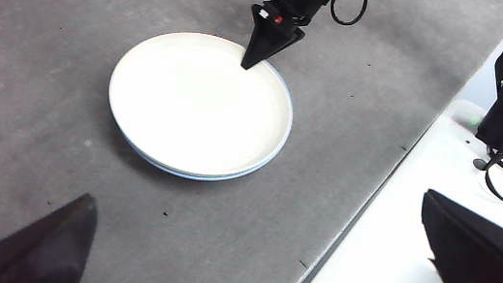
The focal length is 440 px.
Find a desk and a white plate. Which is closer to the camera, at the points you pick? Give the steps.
Desk: pixel (42, 11), depth ≈ 68.3 cm
White plate: pixel (197, 103), depth ≈ 55.2 cm
Depths: 55.2 < 68.3
Closer to the camera: white plate
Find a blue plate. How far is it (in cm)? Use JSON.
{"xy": [172, 169], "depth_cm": 48.0}
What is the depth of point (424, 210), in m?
0.12
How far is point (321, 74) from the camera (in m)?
0.67
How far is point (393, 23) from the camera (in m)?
0.78
